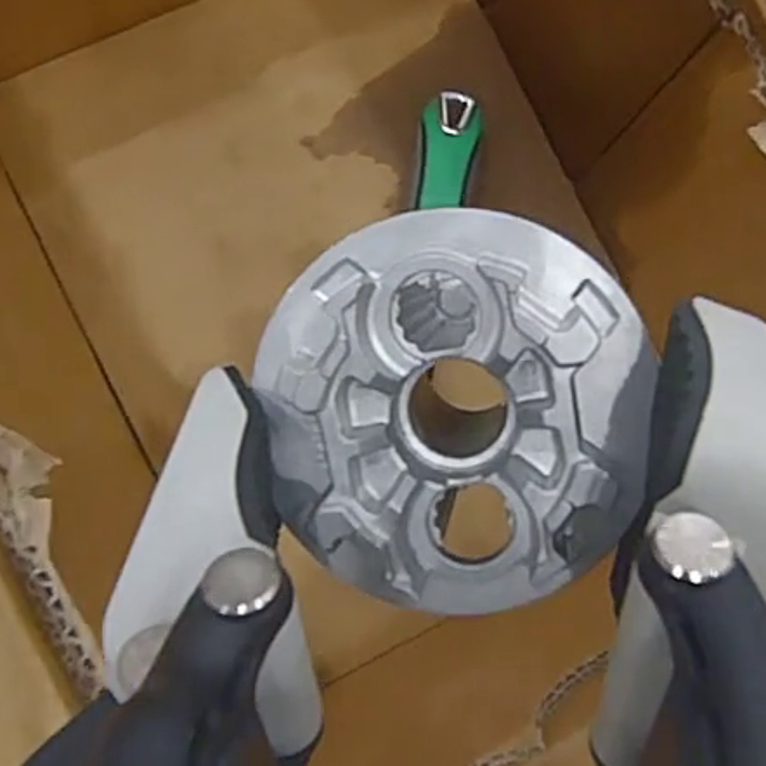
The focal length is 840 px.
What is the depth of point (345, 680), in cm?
33.3
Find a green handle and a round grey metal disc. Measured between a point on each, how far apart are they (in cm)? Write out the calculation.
Green handle: at (453, 125), depth: about 35.3 cm
Round grey metal disc: at (498, 292), depth: about 11.7 cm
Gap in the image plane: about 8.5 cm
Depth gap = 35.3 - 11.7 = 23.6 cm
Straight-line distance = sqrt(gap in the image plane^2 + depth gap^2) = sqrt(8.5^2 + 23.6^2) = 25.1 cm
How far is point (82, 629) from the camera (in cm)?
19.5
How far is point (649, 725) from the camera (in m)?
0.086
